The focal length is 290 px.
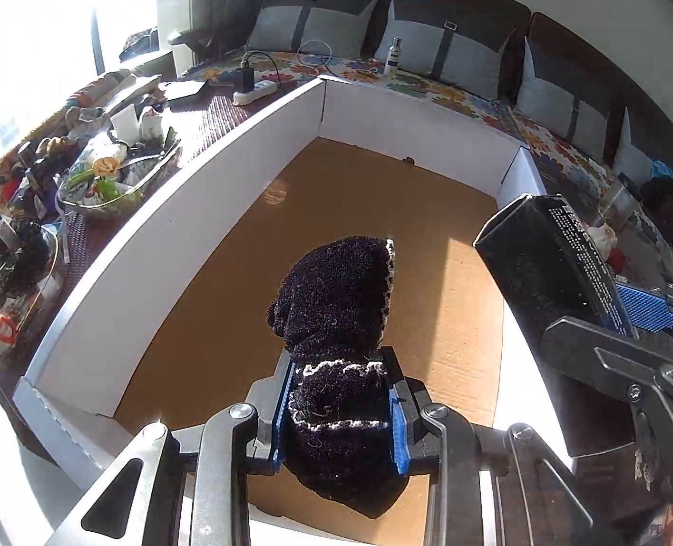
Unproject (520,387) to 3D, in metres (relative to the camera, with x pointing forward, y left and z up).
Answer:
(0.202, -0.158, -0.096)

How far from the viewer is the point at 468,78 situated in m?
0.953

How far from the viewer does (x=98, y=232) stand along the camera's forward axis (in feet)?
1.083

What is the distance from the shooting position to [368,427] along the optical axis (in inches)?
2.89

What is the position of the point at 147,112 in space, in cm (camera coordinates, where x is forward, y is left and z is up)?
(39.3, 34.1, 29.3)

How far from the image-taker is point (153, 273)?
0.187 meters

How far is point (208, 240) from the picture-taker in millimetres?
250

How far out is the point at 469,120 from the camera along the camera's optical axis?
32.3cm

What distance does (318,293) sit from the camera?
0.303 ft

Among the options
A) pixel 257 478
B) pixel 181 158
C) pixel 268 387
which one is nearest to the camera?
pixel 268 387

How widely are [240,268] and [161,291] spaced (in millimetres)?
77

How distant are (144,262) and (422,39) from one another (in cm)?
132.4

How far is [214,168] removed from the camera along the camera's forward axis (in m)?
0.214

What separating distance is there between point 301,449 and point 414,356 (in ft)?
0.582

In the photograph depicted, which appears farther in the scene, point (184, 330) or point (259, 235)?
point (259, 235)

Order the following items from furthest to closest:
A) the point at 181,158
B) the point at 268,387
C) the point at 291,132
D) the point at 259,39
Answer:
1. the point at 259,39
2. the point at 181,158
3. the point at 291,132
4. the point at 268,387

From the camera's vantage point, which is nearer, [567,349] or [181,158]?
[567,349]

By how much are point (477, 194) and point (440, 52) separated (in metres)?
0.998

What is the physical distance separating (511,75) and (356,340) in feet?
4.989

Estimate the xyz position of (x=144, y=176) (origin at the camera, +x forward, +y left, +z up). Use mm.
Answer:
(371, 299, 154)

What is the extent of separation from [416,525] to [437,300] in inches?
7.87

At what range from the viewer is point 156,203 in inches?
6.70

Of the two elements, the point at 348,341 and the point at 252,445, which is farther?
the point at 348,341
